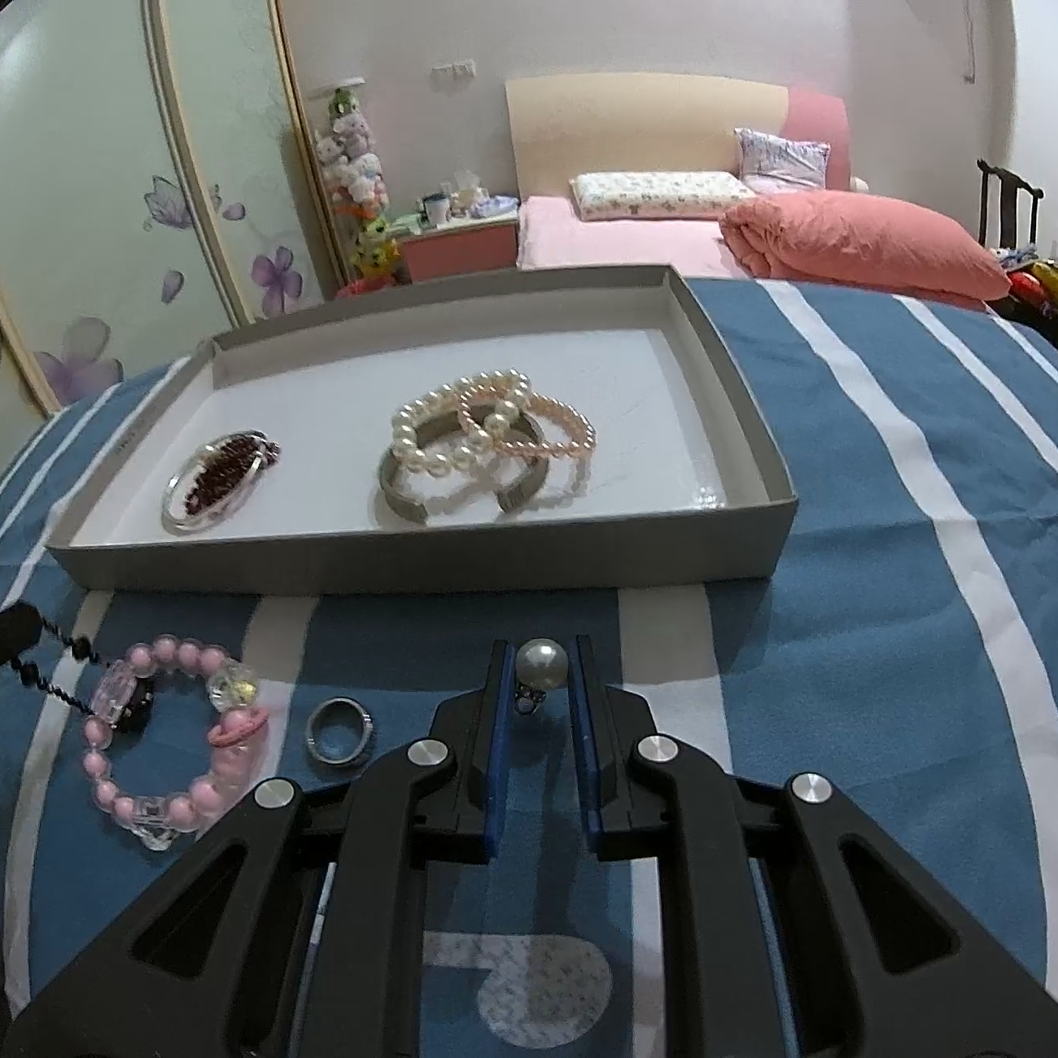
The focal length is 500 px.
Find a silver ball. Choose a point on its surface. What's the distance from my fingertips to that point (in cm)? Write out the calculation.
Where the fingertips would meet: pixel (546, 667), depth ≈ 12.9 cm
Silver ball: pixel (540, 662), depth ≈ 11.6 cm
Ahead = object depth - fingertip depth = 11.6 - 12.9 = -1.3 cm
Right of the fingertips ≈ -0.1 cm
Down from the fingertips ≈ -0.5 cm
Distance = sqrt(ahead^2 + right^2 + down^2) = sqrt((-1.3)^2 + (-0.1)^2 + (-0.5)^2) = 1.4 cm
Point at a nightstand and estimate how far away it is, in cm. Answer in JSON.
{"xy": [459, 247], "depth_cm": 167.6}
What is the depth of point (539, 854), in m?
0.10
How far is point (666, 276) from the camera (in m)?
0.27
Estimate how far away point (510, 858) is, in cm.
10.5
